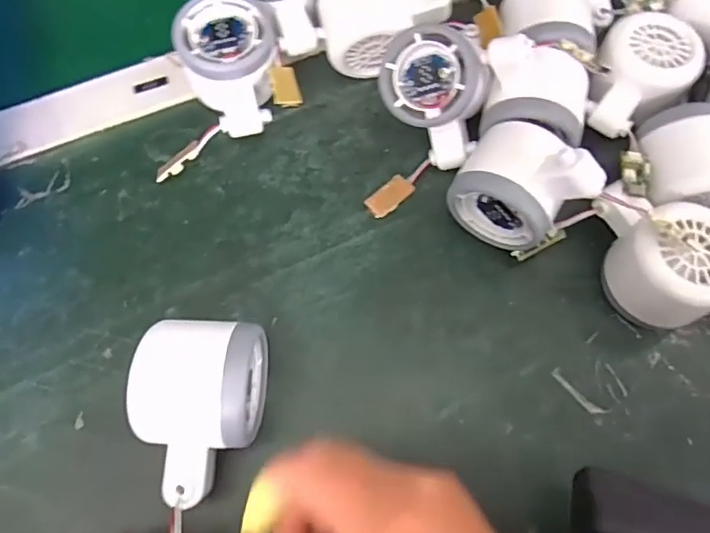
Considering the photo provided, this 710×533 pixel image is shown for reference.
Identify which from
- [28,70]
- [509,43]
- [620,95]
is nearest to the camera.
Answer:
[509,43]

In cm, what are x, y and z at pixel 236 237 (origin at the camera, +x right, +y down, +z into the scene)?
(-7.2, -1.8, 34.5)

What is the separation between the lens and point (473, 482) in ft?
0.975

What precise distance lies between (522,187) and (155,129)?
23.7 cm

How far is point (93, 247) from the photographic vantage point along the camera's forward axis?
0.341 meters

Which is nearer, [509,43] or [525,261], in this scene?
[509,43]

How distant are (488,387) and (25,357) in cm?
25.5

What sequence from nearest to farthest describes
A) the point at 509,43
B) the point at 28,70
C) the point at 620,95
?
the point at 509,43
the point at 620,95
the point at 28,70

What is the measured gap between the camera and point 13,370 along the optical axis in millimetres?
314

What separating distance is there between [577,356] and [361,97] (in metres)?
0.216

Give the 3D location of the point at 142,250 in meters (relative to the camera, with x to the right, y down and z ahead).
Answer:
(-0.127, -0.010, 0.340)

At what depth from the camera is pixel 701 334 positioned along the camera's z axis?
0.321 meters

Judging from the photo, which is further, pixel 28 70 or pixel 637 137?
pixel 28 70

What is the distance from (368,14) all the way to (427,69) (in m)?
0.065

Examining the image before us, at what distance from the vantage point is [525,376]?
1.037 ft

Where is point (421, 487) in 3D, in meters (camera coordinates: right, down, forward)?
(0.026, 0.085, 0.222)

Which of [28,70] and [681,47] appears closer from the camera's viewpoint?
[681,47]

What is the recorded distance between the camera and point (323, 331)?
1.055ft

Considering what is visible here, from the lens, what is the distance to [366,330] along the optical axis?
31.8 cm

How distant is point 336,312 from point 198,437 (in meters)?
0.099

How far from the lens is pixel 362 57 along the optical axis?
0.358 meters

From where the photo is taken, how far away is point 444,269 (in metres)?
0.336

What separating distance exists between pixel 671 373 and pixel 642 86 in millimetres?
170
